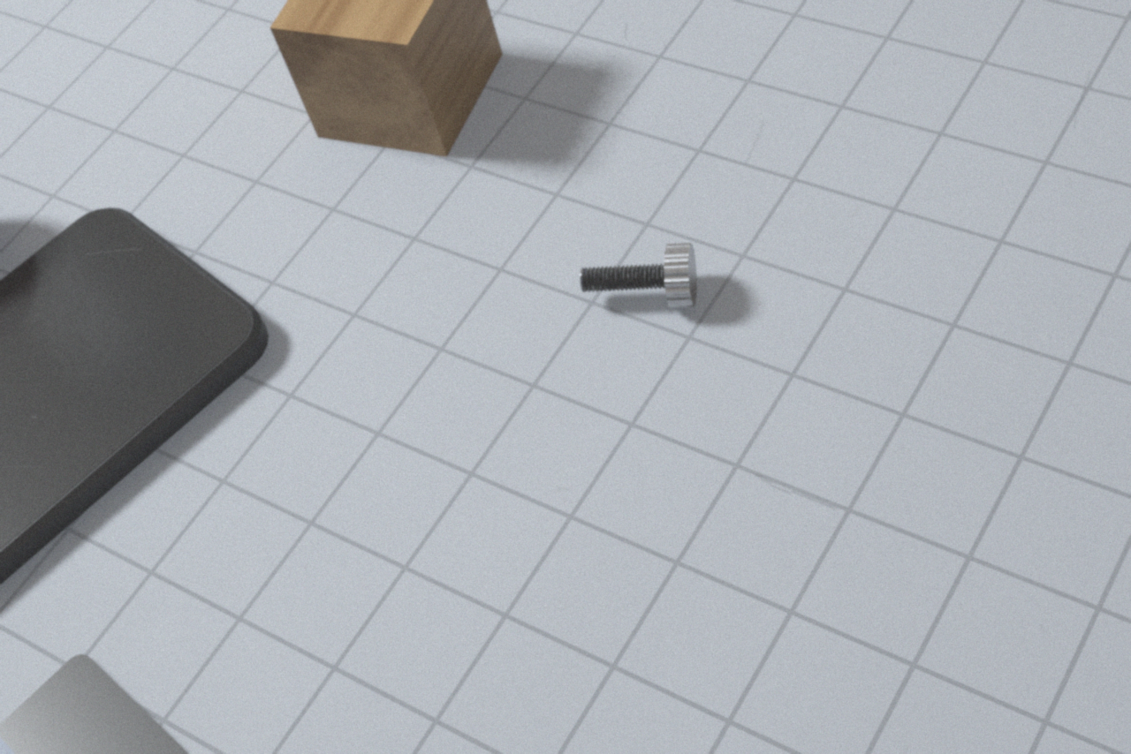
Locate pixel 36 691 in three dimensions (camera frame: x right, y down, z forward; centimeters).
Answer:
(-11.0, 6.6, 33.8)

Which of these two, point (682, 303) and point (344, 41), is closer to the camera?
point (682, 303)

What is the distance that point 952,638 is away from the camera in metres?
0.307

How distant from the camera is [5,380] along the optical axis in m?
0.382

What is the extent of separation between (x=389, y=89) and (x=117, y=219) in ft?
0.252

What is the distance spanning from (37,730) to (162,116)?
0.181m

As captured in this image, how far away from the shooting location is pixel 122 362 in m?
0.379

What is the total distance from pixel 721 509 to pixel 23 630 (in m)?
0.152

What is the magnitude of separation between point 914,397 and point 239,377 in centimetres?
15.4

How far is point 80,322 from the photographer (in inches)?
15.31

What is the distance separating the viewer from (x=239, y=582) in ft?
1.134

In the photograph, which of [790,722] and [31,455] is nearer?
[790,722]

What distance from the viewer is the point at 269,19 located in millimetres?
457

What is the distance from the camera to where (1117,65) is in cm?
38.6

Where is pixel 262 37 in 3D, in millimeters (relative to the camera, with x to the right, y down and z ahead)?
(-85, -95, 453)

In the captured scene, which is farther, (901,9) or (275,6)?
(275,6)

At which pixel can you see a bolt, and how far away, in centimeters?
(650,276), 36.3 centimeters

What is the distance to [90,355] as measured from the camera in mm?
382
